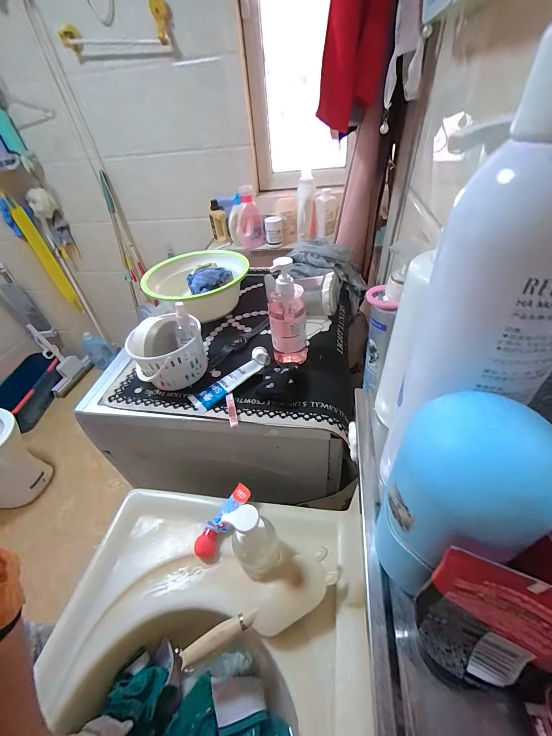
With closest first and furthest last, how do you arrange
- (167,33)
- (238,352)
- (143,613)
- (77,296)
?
(143,613) < (238,352) < (167,33) < (77,296)

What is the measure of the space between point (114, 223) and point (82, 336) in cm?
85.1

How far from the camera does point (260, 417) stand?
49.6 centimetres

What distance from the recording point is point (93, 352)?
2187 mm

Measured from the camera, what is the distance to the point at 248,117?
1422mm

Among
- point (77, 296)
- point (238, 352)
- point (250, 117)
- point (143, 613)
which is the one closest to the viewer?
point (143, 613)

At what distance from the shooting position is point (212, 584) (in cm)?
48.1

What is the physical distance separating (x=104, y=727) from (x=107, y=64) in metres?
1.992

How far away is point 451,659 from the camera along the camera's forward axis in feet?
0.440

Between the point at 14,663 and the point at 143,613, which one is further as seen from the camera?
the point at 143,613

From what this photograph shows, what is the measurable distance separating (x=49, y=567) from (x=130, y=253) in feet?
5.716

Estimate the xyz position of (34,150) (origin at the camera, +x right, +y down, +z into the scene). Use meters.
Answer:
(-1.254, -1.134, 1.531)

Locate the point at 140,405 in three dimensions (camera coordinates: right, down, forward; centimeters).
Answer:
(-25.2, 6.9, 54.6)

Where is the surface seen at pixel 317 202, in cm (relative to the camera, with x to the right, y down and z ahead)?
(19.7, -79.0, 140.3)

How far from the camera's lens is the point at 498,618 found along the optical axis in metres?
0.111

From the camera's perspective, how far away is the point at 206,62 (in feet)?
3.953

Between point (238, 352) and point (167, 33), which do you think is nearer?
point (238, 352)

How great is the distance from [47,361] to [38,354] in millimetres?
70

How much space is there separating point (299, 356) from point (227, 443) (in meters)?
0.219

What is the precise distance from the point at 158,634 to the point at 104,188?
2.012 meters

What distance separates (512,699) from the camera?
137 millimetres

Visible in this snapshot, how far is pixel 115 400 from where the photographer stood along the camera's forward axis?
1.846 ft

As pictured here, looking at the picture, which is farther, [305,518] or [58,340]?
[58,340]
